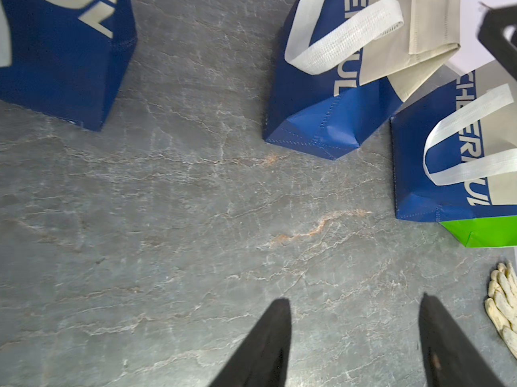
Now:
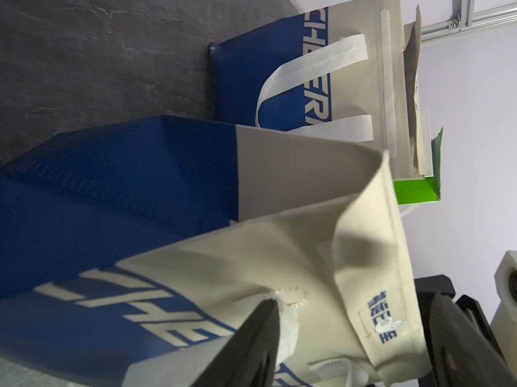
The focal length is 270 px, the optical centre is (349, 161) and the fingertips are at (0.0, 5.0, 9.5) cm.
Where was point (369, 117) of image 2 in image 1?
out of view
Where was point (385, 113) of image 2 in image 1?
out of view
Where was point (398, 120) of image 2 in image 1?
out of view
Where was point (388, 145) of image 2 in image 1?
out of view
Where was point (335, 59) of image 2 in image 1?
[483, 108]
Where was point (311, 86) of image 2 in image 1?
[464, 132]
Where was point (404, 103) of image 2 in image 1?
out of view
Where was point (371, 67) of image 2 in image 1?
out of view
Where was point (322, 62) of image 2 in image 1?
[473, 112]
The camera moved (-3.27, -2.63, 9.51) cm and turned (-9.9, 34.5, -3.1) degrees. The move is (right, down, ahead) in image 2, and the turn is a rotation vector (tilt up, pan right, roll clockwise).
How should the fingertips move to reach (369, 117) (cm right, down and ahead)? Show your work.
Match in image 1: out of view, so can't triangulate
Depth ≈ 28.3 cm
Right of the camera ≈ 2.1 cm
Down from the camera ≈ -4.3 cm
From the fingertips = (right, down, depth) - fingertips = (2.1, -4.3, 28.3) - (0.0, 5.0, 9.5) = (2.1, -9.3, 18.8) cm
Between the fingers? no
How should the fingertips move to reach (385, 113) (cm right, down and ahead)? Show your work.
Match in image 1: out of view, so can't triangulate
Depth ≈ 28.9 cm
Right of the camera ≈ 3.8 cm
Down from the camera ≈ -4.8 cm
From the fingertips = (right, down, depth) - fingertips = (3.8, -4.8, 28.9) - (0.0, 5.0, 9.5) = (3.8, -9.8, 19.4) cm
Between the fingers? no
